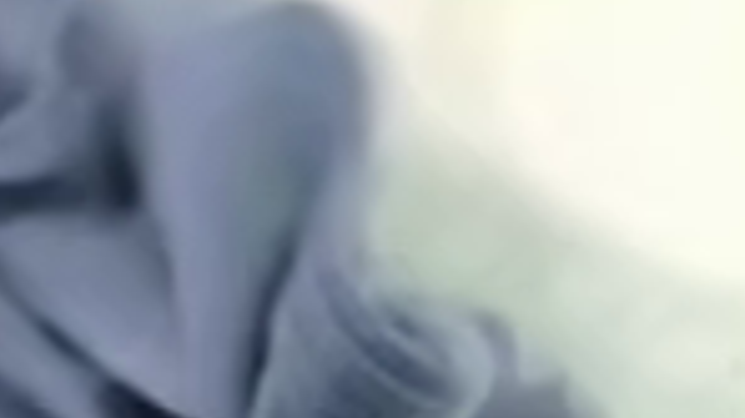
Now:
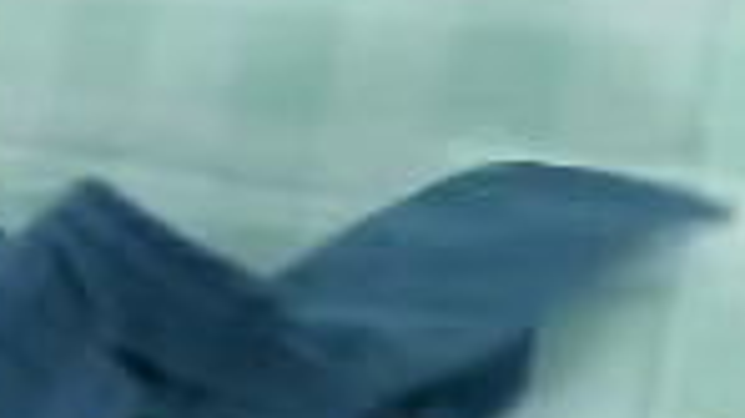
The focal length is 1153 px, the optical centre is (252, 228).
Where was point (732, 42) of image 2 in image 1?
out of view
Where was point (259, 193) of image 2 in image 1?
out of view
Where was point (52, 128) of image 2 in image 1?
out of view
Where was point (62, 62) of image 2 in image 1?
out of view
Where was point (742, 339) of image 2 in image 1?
out of view
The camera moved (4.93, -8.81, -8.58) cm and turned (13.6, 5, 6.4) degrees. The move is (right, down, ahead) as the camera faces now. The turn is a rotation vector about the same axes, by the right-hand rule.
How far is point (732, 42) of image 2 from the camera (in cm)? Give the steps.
Match in image 1: out of view, so can't triangulate
Depth ~ 35.5 cm
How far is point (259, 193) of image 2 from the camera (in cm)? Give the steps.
Match in image 1: out of view, so can't triangulate
Depth ~ 41.8 cm
